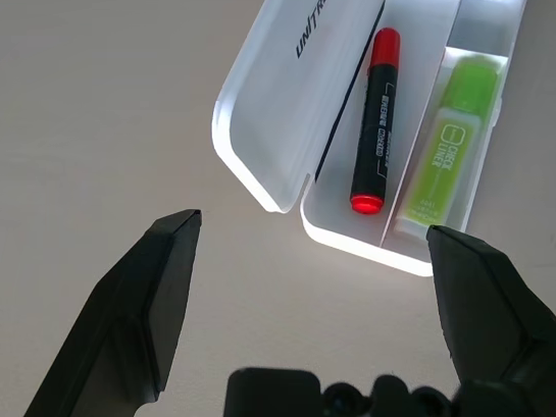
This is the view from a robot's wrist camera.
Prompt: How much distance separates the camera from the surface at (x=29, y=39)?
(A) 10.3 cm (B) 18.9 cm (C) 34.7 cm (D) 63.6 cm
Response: C

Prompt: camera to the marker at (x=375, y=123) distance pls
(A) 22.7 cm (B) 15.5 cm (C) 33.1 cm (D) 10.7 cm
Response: A

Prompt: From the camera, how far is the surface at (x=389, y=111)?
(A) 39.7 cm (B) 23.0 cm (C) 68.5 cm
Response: B

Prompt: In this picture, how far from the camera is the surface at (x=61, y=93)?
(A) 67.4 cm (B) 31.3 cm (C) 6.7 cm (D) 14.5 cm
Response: B

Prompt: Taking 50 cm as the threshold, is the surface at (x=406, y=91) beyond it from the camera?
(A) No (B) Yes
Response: A

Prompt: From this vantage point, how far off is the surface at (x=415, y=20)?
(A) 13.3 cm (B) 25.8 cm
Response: B

